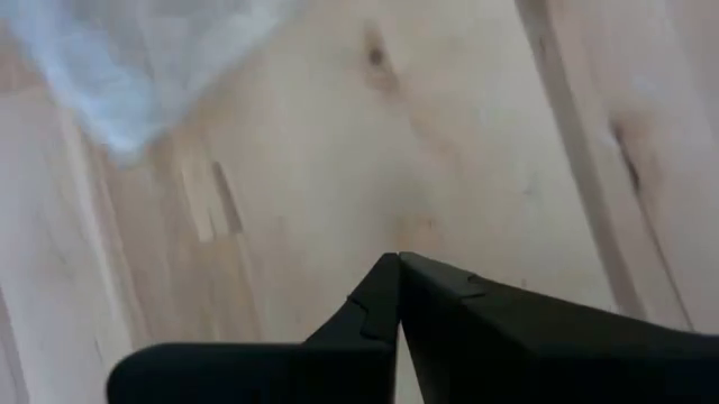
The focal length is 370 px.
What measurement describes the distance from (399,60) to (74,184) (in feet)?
0.444

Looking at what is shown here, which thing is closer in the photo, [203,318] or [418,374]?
[418,374]

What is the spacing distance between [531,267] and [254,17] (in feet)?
0.439

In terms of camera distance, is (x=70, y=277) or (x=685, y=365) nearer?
(x=685, y=365)

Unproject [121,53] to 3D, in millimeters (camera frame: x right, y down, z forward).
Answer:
(-94, -59, 141)

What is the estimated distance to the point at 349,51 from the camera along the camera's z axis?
0.130 meters

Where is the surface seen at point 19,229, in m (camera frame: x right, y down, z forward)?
(-0.138, 0.010, 0.146)

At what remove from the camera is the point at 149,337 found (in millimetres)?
138

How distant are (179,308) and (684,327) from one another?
0.174 metres

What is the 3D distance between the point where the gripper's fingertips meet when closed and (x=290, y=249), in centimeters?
4.3

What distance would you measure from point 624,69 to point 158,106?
0.166 metres

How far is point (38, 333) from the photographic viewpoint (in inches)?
5.66

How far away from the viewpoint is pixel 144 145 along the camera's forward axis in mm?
139

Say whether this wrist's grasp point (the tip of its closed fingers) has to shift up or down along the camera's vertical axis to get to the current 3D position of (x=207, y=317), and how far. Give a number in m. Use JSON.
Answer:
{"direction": "down", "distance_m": 0.024}

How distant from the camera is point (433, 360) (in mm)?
74

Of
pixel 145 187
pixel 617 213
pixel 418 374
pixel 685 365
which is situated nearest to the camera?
pixel 685 365

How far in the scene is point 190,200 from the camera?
13.7 centimetres

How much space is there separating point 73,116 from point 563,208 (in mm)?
187

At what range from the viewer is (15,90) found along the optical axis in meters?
0.146

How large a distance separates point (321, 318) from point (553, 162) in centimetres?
9.6

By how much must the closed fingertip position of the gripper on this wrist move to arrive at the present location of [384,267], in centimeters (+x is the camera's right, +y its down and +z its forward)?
(-0.5, -0.3, -1.9)

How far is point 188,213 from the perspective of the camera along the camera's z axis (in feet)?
0.449

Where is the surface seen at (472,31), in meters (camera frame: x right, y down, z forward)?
(0.038, -0.060, 0.125)

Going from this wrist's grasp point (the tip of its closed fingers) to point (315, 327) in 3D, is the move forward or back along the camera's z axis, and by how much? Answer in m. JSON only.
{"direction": "forward", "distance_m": 0.021}

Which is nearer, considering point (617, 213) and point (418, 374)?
point (418, 374)

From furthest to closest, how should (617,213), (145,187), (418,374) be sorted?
(145,187) → (617,213) → (418,374)

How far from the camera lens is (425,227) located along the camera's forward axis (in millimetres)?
126
